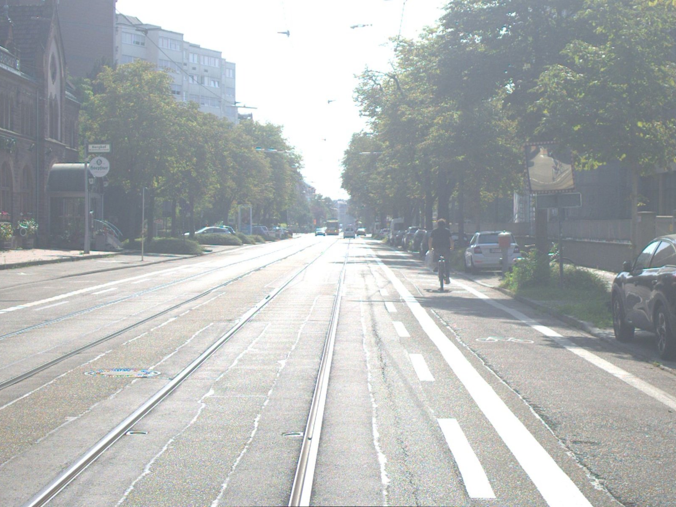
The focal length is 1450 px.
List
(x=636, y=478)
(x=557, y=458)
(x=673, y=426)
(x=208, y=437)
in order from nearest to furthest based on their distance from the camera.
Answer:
1. (x=636, y=478)
2. (x=557, y=458)
3. (x=208, y=437)
4. (x=673, y=426)

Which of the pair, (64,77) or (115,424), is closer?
(115,424)

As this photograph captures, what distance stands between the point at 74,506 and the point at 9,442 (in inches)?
95.9

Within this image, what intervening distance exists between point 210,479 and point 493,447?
7.86ft

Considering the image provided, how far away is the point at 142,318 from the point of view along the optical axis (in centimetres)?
2347

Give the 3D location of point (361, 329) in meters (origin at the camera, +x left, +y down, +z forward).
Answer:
(-0.35, 1.10, 21.11)

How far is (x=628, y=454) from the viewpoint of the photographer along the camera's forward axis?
1006cm

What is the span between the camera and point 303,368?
15.3 meters

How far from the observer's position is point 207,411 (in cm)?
1189

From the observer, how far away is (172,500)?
8043 mm

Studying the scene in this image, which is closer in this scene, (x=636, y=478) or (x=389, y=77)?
(x=636, y=478)

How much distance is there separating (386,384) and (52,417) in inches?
149

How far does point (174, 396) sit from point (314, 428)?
245 cm

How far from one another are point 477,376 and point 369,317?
915 centimetres

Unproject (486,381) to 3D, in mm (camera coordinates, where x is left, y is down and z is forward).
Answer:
(-1482, 1271, 14484)

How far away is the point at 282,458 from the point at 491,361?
737 centimetres

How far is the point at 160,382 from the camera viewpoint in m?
14.0

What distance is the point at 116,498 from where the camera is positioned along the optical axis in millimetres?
8057

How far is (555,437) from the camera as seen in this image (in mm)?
10823

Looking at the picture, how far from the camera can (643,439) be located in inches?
428

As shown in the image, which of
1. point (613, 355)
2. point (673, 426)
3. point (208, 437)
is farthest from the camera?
point (613, 355)

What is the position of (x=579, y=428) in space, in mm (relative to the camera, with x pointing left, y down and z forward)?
(-1872, 1350, 11232)

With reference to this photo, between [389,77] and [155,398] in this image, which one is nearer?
[155,398]
